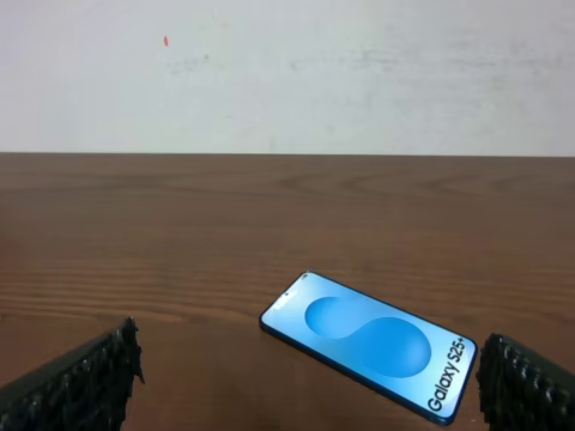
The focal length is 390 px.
depth to point [310, 333] = 300mm
depth at point [255, 202] = 487mm
more distant of point [416, 313] / point [212, 53] = point [212, 53]
distant one of point [324, 29], point [25, 150] = point [25, 150]
depth reading for point [16, 178] = 558mm
